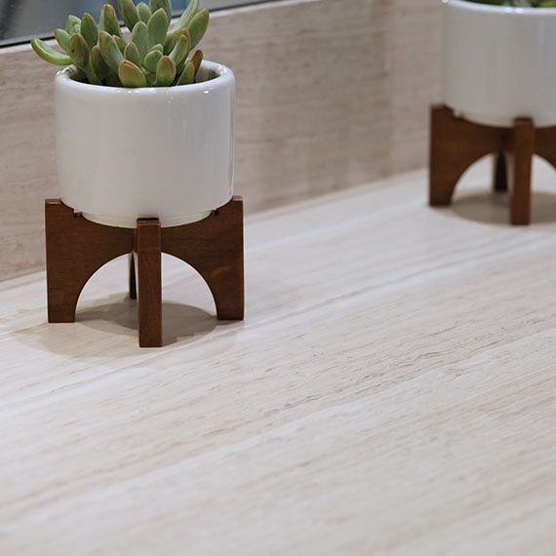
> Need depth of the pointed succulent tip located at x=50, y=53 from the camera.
The z-distance from the camera to the pointed succulent tip located at x=50, y=53 is 43.1 inches.
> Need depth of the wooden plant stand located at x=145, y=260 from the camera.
The z-distance from the camera to the wooden plant stand located at x=145, y=260 is 42.5 inches.
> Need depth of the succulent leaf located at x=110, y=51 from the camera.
The z-distance from the camera to the succulent leaf located at x=110, y=51 is 41.8 inches.
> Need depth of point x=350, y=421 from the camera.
The z-distance from the camera to point x=350, y=421 is 39.9 inches.
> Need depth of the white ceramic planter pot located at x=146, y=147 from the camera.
The z-distance from the camera to the white ceramic planter pot located at x=146, y=147 is 41.8 inches.
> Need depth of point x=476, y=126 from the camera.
The z-distance from the camera to point x=476, y=126 is 52.8 inches.
